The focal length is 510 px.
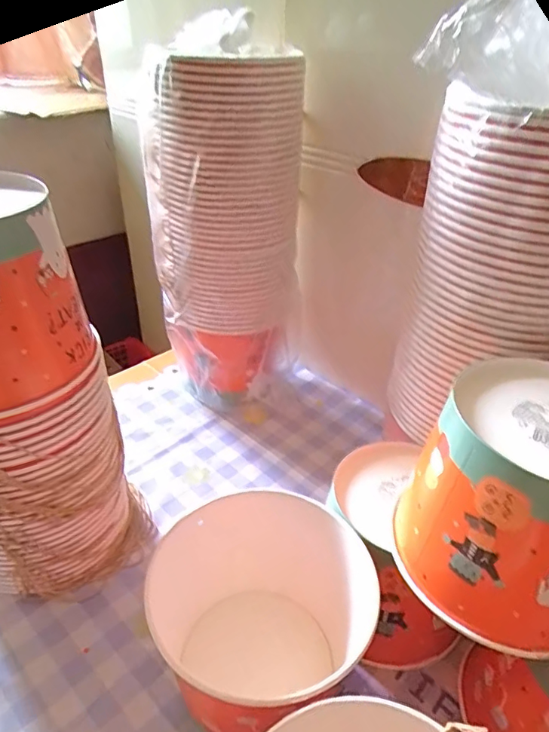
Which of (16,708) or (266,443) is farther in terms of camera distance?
(266,443)

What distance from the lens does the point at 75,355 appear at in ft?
1.325

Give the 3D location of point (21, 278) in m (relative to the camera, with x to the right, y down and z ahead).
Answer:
(-0.171, -0.059, 0.345)

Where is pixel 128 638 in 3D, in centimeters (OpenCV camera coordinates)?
(-13.2, 24.6, 45.7)

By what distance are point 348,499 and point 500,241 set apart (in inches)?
9.74

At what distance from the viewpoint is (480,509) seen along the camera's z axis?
301 millimetres

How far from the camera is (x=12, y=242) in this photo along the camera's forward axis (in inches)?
13.26

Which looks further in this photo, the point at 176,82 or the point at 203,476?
the point at 203,476

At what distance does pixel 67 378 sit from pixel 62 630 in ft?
0.781

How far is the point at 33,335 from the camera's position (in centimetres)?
36.3

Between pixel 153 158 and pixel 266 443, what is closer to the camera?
pixel 153 158

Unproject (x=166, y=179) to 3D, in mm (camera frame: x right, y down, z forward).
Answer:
(-121, -208, 571)

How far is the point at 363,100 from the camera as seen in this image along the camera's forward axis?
0.835m

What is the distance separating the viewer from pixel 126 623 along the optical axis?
46.6 centimetres

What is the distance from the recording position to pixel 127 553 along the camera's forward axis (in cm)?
52.3

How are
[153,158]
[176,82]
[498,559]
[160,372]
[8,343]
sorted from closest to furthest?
[498,559], [8,343], [176,82], [153,158], [160,372]

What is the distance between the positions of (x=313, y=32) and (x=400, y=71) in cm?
20.2

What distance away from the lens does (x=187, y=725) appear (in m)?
0.401

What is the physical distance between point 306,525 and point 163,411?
1.109 ft

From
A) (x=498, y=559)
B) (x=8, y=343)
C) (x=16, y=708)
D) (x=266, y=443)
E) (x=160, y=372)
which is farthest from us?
(x=160, y=372)

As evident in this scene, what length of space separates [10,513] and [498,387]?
39.5 centimetres

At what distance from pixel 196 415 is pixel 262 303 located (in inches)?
7.42

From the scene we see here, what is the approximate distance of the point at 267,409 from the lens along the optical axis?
28.58 inches
